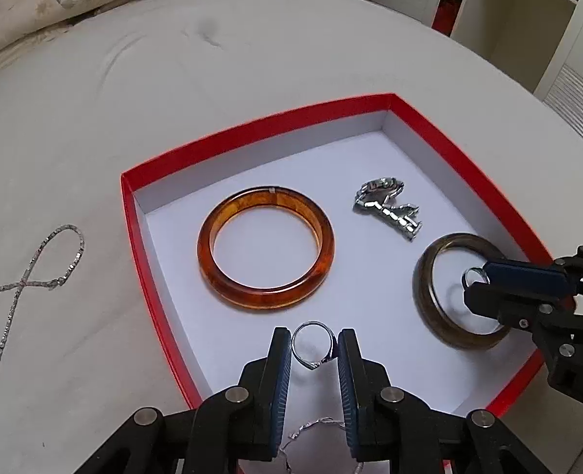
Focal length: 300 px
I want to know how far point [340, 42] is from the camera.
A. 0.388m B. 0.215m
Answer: A. 0.388m
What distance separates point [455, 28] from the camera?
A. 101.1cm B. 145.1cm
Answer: A. 101.1cm
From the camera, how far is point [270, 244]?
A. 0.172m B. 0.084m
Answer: A. 0.172m
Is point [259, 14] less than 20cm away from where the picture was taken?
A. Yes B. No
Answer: B. No
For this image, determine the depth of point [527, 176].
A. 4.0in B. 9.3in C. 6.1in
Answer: B. 9.3in
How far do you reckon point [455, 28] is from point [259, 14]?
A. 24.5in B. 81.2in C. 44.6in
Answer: C. 44.6in
